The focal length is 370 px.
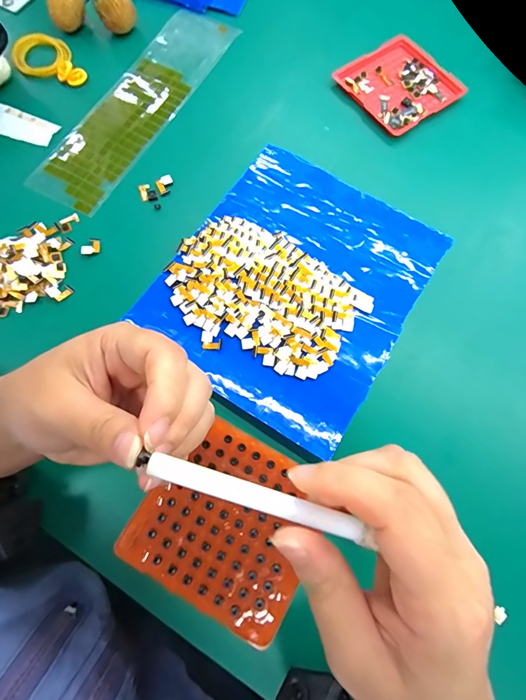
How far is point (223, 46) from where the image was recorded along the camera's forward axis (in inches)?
15.82

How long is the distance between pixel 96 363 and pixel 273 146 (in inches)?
11.55

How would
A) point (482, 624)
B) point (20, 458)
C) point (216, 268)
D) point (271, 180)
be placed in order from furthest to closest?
1. point (271, 180)
2. point (216, 268)
3. point (20, 458)
4. point (482, 624)

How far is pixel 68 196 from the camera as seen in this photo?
0.335 metres

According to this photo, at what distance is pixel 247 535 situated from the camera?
19.2 centimetres

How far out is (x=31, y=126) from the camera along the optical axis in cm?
36.1

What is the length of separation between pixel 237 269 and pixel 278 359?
8.6cm

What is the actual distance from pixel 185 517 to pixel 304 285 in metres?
0.200

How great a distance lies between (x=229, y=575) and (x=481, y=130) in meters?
0.439

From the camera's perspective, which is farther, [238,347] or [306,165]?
[306,165]

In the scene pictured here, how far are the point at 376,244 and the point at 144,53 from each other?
0.324 metres

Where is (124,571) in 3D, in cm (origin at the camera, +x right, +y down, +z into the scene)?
(-9.4, 15.1, 25.3)

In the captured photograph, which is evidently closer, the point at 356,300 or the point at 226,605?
the point at 226,605

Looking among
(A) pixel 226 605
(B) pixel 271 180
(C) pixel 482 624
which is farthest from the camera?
(B) pixel 271 180

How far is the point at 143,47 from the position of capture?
39.7cm

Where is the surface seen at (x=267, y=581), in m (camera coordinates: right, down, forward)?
(0.002, 0.115, 0.185)

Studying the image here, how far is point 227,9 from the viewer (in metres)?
0.421

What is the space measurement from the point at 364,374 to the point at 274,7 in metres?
0.440

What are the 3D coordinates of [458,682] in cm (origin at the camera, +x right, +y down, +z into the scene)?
(6.0, 10.3, 11.5)

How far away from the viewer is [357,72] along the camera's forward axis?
0.388m

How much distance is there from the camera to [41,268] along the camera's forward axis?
308mm

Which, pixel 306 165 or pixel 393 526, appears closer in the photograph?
pixel 393 526

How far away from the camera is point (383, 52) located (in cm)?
39.6
